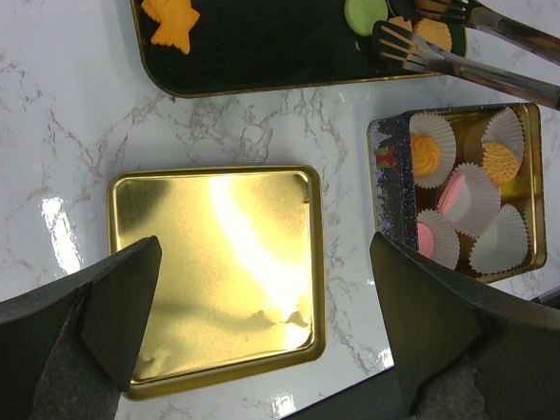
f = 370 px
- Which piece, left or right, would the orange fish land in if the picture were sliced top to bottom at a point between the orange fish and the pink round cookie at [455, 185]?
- left
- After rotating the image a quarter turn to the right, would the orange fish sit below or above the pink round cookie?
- above
